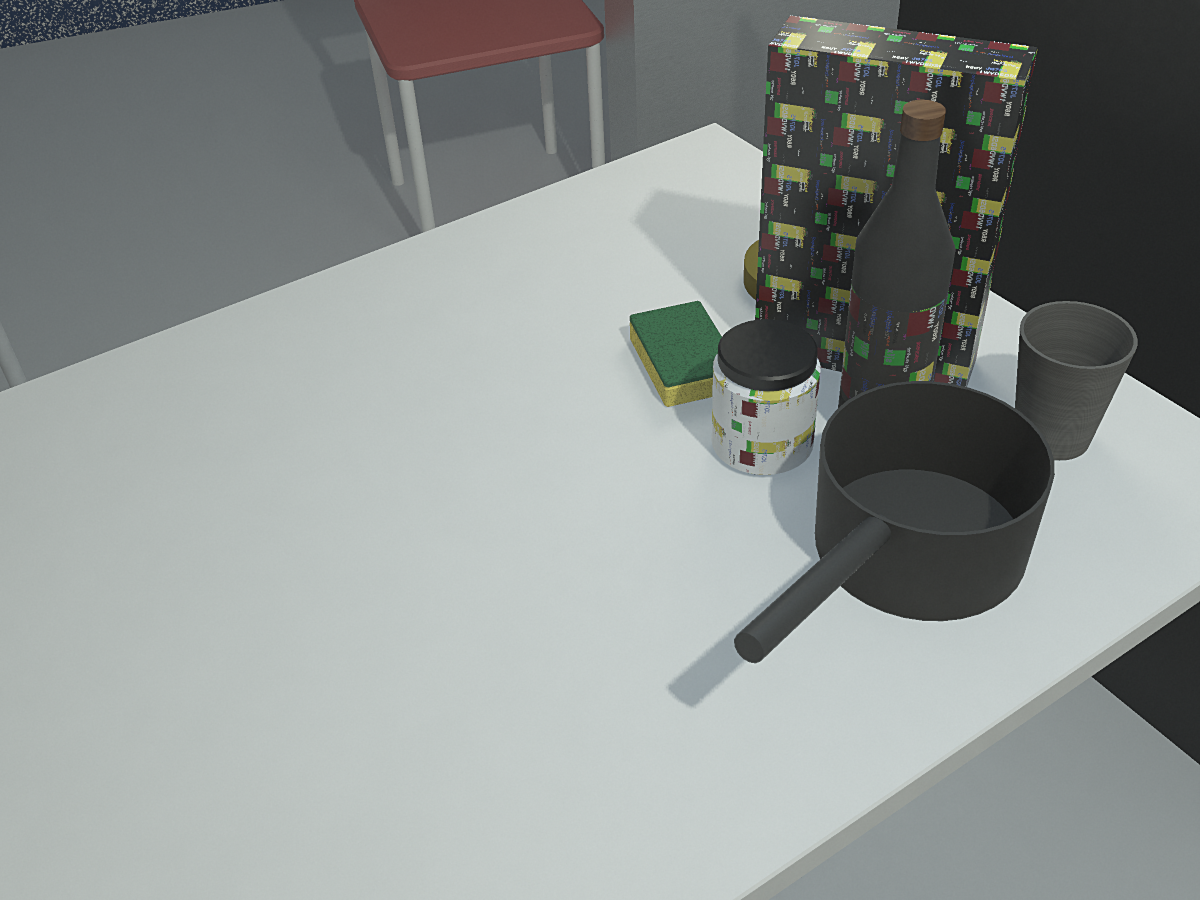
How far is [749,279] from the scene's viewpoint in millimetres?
1248

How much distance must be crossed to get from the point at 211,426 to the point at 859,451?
1.894 ft

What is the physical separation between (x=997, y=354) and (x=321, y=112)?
2483mm

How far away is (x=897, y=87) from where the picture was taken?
96.4 centimetres

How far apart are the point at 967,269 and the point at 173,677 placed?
2.312 ft

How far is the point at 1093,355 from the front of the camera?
3.464ft

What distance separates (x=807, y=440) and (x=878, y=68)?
0.300 meters

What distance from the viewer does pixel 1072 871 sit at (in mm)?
1609

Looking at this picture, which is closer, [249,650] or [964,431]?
[249,650]

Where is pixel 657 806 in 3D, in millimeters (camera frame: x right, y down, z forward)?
(38, 236, 833)

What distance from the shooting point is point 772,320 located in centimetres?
104.7

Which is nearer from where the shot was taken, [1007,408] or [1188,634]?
[1007,408]

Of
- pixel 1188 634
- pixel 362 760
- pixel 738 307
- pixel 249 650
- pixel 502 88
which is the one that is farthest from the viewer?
pixel 502 88

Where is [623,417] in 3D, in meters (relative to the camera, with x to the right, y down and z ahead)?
(0.021, -0.029, 1.128)

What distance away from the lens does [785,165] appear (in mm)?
1046

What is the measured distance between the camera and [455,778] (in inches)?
33.71

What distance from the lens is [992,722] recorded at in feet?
2.857
